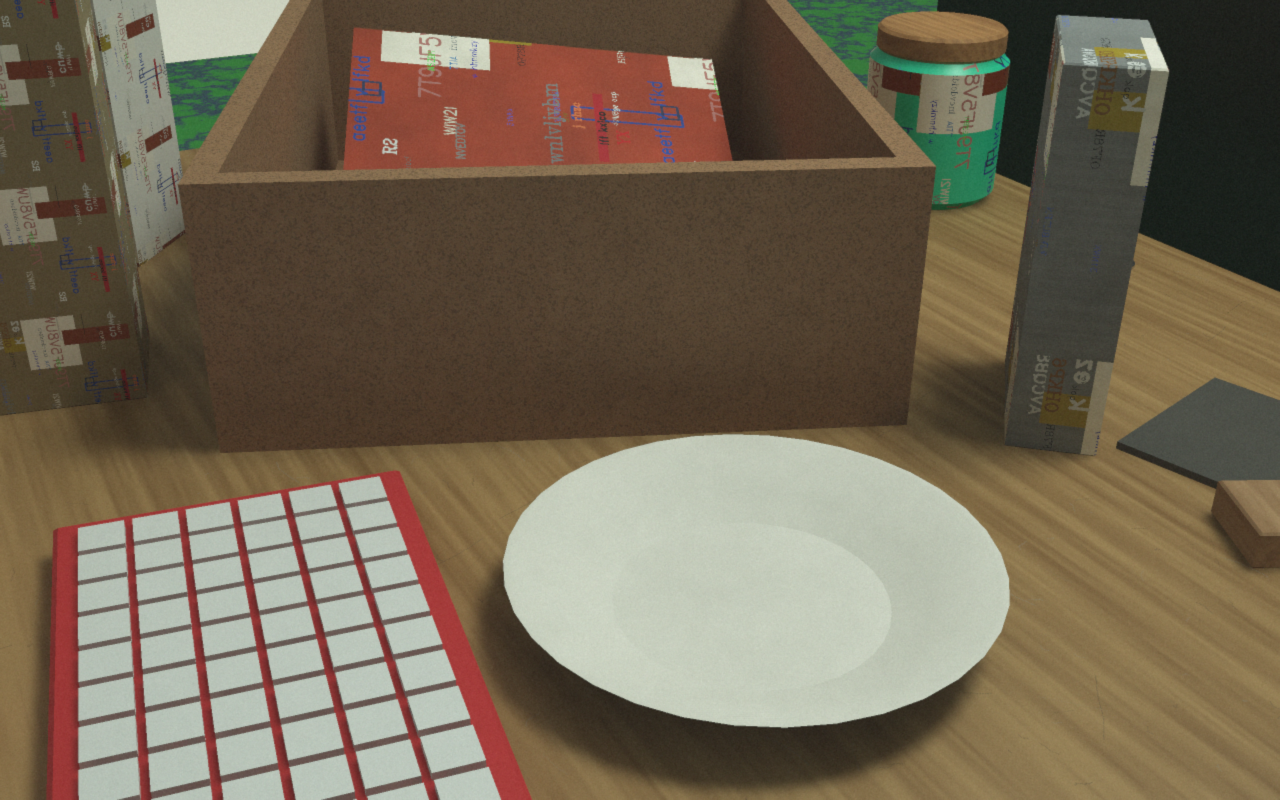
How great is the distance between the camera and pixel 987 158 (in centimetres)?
84.8

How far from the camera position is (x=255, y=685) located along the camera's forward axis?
42.7 cm

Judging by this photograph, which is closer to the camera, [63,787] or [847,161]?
[63,787]

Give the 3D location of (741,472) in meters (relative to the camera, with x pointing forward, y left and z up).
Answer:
(0.546, -0.041, -0.029)

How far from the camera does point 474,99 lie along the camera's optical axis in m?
0.798

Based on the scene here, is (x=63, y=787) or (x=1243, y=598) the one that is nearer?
(x=63, y=787)

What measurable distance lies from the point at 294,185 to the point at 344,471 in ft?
0.395

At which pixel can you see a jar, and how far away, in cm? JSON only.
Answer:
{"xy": [945, 95], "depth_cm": 81.7}

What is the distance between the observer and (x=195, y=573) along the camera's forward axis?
47.8cm

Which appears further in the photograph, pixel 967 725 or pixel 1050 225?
pixel 1050 225

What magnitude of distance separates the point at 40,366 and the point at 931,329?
426 mm

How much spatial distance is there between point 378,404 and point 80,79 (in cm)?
17.8

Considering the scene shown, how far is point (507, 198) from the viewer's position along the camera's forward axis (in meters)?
0.544

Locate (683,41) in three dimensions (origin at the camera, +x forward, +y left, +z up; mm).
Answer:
(909, -29, 238)

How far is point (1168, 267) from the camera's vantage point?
77.7 cm

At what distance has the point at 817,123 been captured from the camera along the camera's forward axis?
70.7cm

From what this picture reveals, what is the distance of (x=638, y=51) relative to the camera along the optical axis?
0.910m

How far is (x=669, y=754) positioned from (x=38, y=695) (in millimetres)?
207
